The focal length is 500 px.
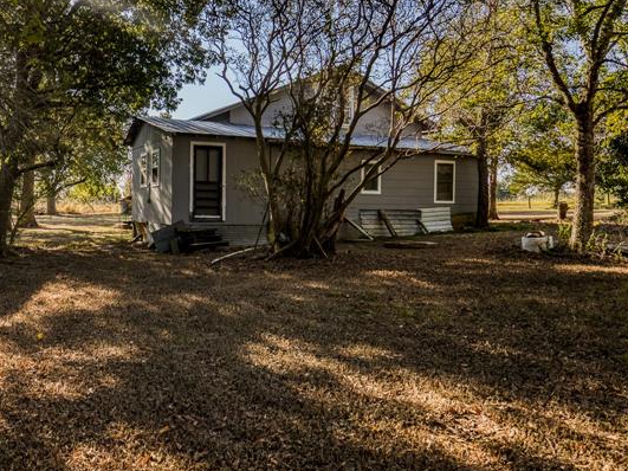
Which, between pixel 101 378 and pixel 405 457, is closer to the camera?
pixel 405 457

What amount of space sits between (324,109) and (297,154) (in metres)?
1.18

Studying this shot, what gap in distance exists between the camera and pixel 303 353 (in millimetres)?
4486

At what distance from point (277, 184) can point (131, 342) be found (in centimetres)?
627

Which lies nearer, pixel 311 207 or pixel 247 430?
pixel 247 430

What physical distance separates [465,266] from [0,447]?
28.9 ft

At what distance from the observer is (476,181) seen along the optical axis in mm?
20570

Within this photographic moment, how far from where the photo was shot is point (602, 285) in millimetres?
8202

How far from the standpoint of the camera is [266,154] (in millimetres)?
10595

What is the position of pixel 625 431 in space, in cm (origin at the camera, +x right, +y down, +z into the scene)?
(174, 112, 333)

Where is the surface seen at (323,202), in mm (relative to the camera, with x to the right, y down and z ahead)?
(103, -681, 10287)

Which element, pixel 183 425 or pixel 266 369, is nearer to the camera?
pixel 183 425

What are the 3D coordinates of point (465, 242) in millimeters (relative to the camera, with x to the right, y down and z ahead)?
(4015, 132, 14856)

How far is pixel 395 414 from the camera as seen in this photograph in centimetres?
333

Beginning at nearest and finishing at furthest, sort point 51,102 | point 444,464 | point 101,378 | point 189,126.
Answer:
point 444,464 < point 101,378 < point 51,102 < point 189,126

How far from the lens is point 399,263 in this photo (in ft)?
34.8

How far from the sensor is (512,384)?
401 cm

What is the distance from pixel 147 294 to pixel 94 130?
273 inches

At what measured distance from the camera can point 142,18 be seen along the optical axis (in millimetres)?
9902

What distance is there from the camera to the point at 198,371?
3900mm

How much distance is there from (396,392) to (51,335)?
10.9 feet

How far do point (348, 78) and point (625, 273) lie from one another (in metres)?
5.82

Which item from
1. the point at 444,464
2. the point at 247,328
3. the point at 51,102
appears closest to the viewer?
the point at 444,464
